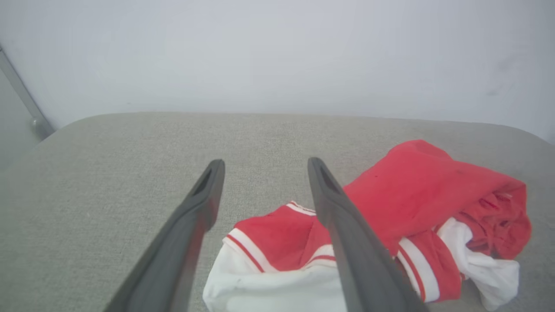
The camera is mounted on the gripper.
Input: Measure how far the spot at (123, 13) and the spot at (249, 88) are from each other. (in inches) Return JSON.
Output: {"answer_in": 13.4}
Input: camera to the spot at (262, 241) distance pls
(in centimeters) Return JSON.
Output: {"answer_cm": 19.8}
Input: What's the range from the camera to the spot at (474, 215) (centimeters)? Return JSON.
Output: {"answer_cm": 18.9}
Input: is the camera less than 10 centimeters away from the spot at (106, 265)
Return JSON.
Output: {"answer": false}
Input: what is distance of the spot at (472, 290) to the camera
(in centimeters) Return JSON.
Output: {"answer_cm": 19.7}
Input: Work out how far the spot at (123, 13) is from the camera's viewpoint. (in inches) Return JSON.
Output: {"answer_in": 18.6}
